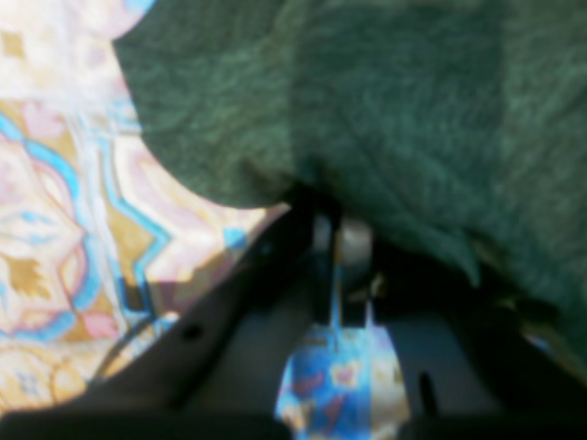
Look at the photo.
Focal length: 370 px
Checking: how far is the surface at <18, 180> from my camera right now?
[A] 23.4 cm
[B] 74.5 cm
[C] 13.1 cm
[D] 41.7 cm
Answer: C
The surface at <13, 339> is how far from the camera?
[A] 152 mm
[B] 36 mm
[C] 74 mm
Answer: A
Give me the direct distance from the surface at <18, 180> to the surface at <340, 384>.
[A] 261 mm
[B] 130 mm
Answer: B
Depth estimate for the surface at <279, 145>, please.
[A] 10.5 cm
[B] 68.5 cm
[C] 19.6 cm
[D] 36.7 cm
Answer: A
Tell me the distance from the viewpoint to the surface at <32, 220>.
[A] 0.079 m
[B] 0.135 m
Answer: B
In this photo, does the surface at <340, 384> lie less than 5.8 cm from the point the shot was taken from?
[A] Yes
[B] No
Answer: B
